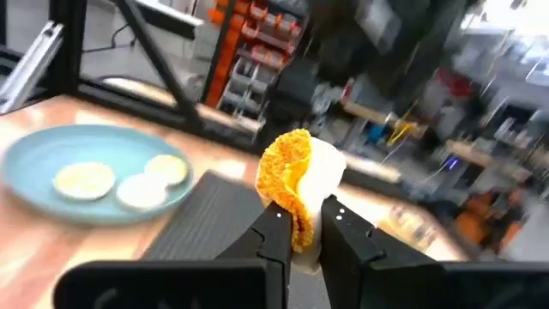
> Compare the depth of the orange donut located at (295, 182) and the teal plate located at (35, 154). Which is farther? Use a full sentence.
Of the orange donut located at (295, 182) and the teal plate located at (35, 154), the one with the larger depth is the teal plate.
> What distance is the spot at pixel (9, 137) from the camera at? (Unit: centimeters) Use a full sentence.
The camera sees the spot at pixel (9, 137) at a depth of 31.6 cm.
> Depth of the spot at pixel (395, 184) from the viewer? (Unit: centimeters) Use a full sentence.
The z-distance from the camera to the spot at pixel (395, 184) is 61.8 cm.
> Determine whether the spot at pixel (139, 173) is located at a distance greater than 80 cm from the camera. Answer yes or no.
no
